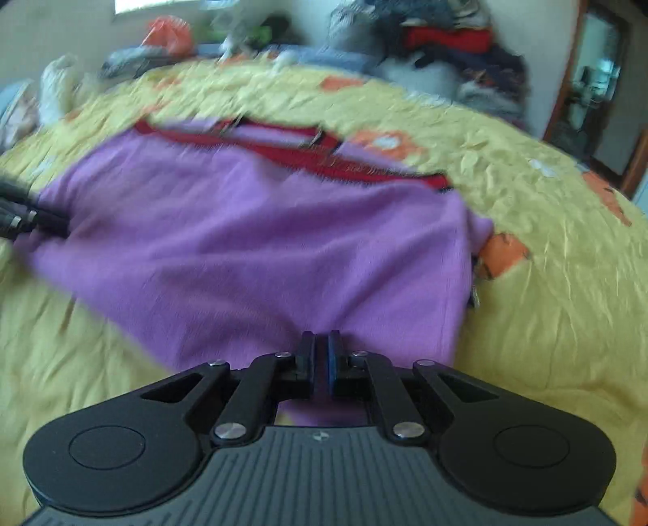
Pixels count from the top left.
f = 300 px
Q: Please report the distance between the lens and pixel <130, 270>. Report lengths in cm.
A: 14.6 centimeters.
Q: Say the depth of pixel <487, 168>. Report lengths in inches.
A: 13.1 inches.
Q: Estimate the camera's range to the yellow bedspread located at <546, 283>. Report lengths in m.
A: 0.203 meters.
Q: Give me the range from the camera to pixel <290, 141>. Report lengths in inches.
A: 12.7 inches.
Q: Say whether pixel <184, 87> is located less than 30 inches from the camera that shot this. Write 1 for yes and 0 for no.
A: 1
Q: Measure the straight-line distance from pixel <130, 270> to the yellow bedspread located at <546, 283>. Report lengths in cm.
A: 30.1 centimeters.
